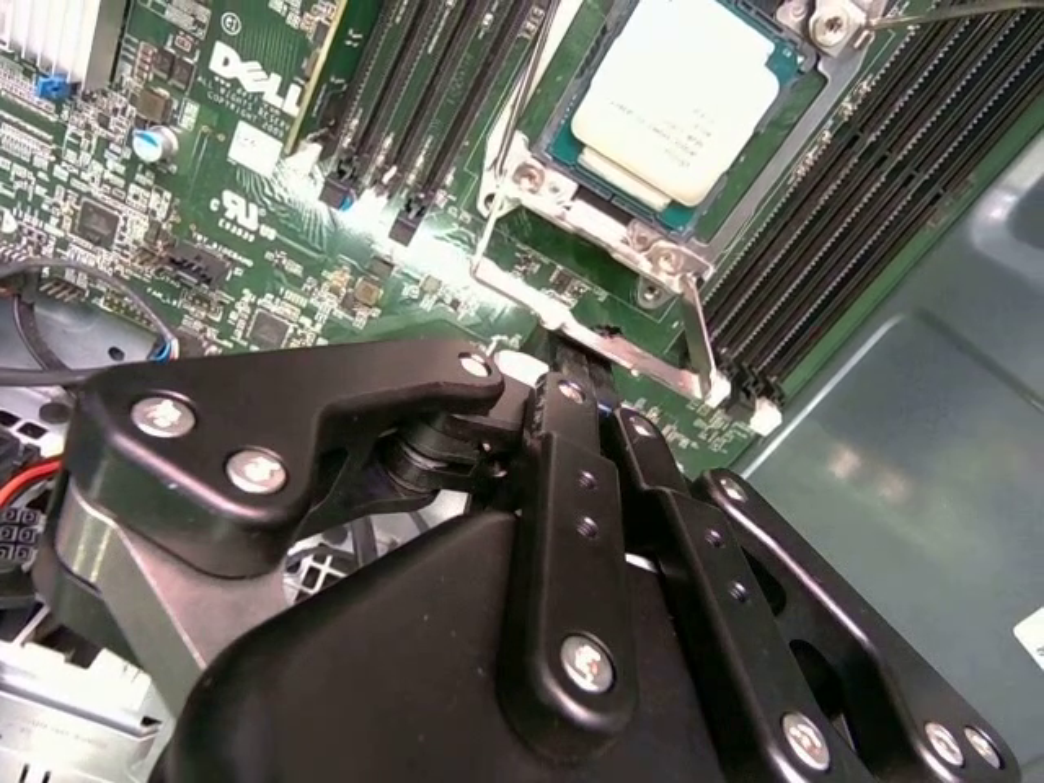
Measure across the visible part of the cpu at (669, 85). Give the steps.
Physical size ≈ 4.3 cm
Edges: (610, 48), (749, 136)
Apparent size = √((749 − 610)² + (136 − 48)²) = 165 px
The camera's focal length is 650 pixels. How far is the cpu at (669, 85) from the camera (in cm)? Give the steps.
Distance from the camera = focal length × physical size ÷ apparent size = 650 × 4.3 ÷ 165 = 16.9 cm
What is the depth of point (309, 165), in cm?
16.5
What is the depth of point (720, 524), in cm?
10.0
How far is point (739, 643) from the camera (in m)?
0.07
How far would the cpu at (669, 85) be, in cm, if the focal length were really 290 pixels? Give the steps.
Distance from the camera = focal length × physical size ÷ apparent size = 290 × 4.3 ÷ 165 = 7.6 cm
